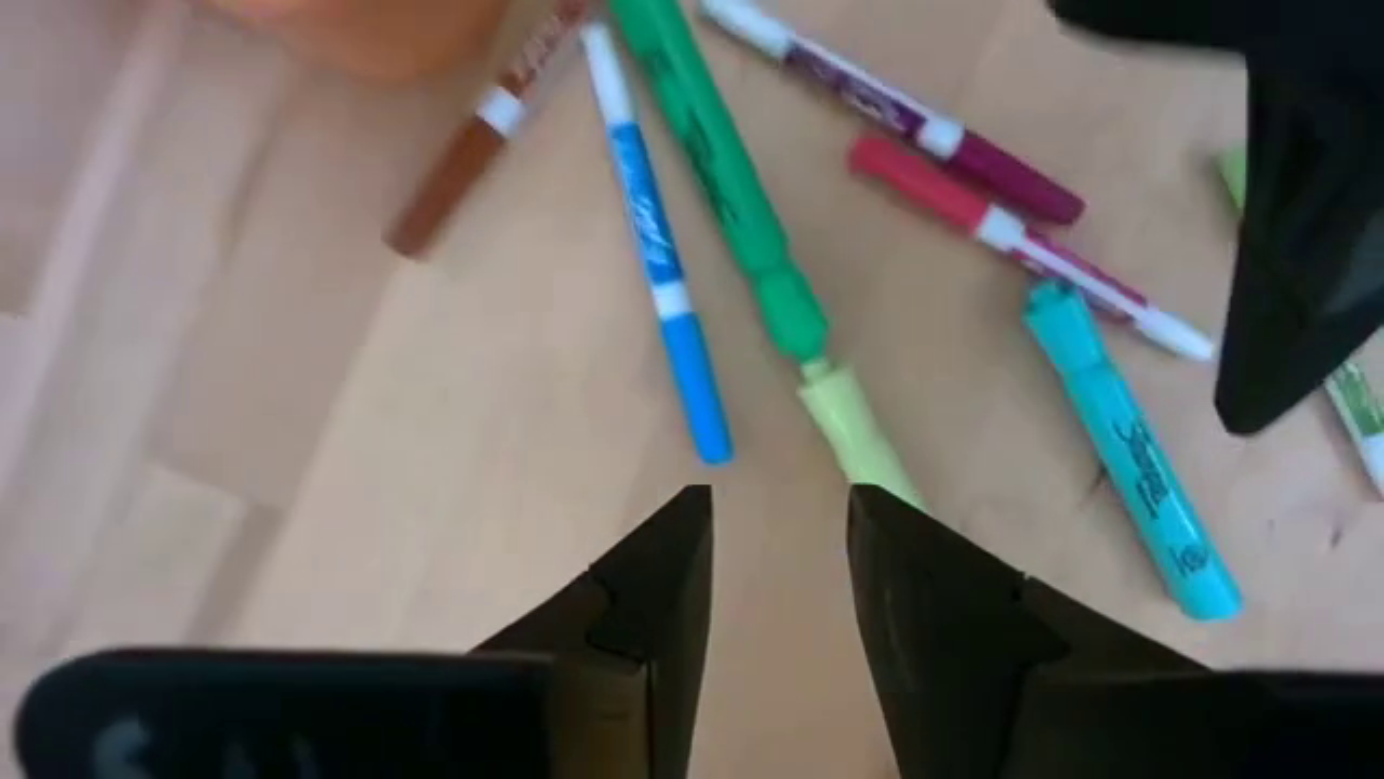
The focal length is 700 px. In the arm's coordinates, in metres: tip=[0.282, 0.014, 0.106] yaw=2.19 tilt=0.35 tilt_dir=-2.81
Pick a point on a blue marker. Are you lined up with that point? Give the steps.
Blue marker: at (660, 269)
Spot straight below the gripper: (700, 458)
Error right in the picture ≈ -0.011 m
Error up in the picture ≈ 0.055 m
Picture right, in the arm's axes = (cos(yaw), sin(yaw)) = (cos(2.19), sin(2.19)) = (-0.580, 0.814)
Picture up, in the arm's axes = (-sin(yaw), cos(yaw)) = (-0.814, -0.580)
Move = error right × picture right + error up × picture up = -0.011 × (-0.580, 0.814) + 0.055 × (-0.814, -0.580) = (-0.038, -0.041) m
New position = tip + move = (0.282, 0.014) + (-0.038, -0.041) = (0.244, -0.027) m
Length of the move = √((-0.038)² + (-0.041)²) = 0.056 m
Lined up (within 0.02 m)? 0.056 ≥ 0.02, so no
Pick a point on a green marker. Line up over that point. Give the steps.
Green marker: at (725, 174)
Spot straight below the gripper: (700, 458)
Error right in the picture ≈ 0.007 m
Error up in the picture ≈ 0.082 m
Picture right, in the arm's axes = (cos(yaw), sin(yaw)) = (cos(2.19), sin(2.19)) = (-0.580, 0.814)
Picture up, in the arm's axes = (-sin(yaw), cos(yaw)) = (-0.814, -0.580)
Move = error right × picture right + error up × picture up = 0.007 × (-0.580, 0.814) + 0.082 × (-0.814, -0.580) = (-0.071, -0.042) m
New position = tip + move = (0.282, 0.014) + (-0.071, -0.042) = (0.211, -0.028) m
Length of the move = √((-0.071)² + (-0.042)²) = 0.082 m
Lined up before moving (within 0.02 m)? 0.082 ≥ 0.02, so no
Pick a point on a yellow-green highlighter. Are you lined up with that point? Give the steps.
Yellow-green highlighter: at (863, 436)
Spot straight below the gripper: (700, 458)
Error right in the picture ≈ 0.049 m
Error up in the picture ≈ 0.005 m
Picture right, in the arm's axes = (cos(yaw), sin(yaw)) = (cos(2.19), sin(2.19)) = (-0.580, 0.814)
Picture up, in the arm's axes = (-sin(yaw), cos(yaw)) = (-0.814, -0.580)
Move = error right × picture right + error up × picture up = 0.049 × (-0.580, 0.814) + 0.005 × (-0.814, -0.580) = (-0.032, 0.037) m
New position = tip + move = (0.282, 0.014) + (-0.032, 0.037) = (0.250, 0.051) m
Length of the move = √((-0.032)² + 0.037²) = 0.049 m
Lined up (within 0.02 m)? 0.049 ≥ 0.02, so no
